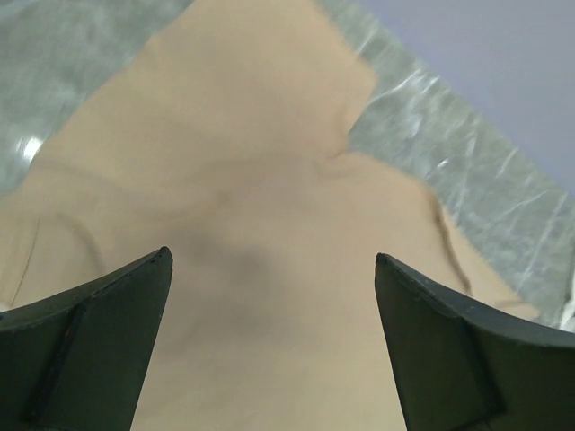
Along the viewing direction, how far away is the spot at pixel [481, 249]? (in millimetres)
473 millimetres

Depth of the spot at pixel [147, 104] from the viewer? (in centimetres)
28.4 centimetres

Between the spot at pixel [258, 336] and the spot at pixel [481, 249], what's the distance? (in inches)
13.0 inches

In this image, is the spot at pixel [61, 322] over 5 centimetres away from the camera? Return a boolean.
True

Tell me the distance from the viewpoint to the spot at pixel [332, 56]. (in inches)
14.1 inches

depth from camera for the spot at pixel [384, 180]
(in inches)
15.5 inches

